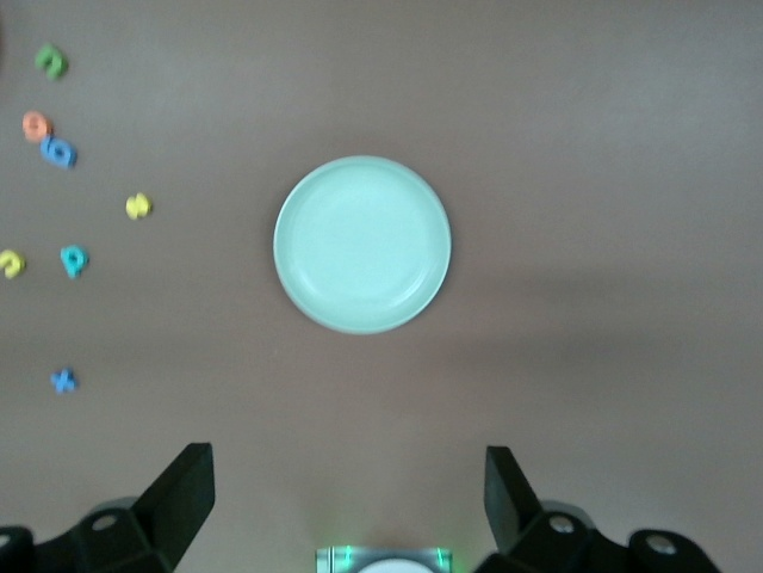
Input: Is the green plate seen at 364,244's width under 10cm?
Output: No.
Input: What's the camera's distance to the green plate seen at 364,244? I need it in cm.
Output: 53.9
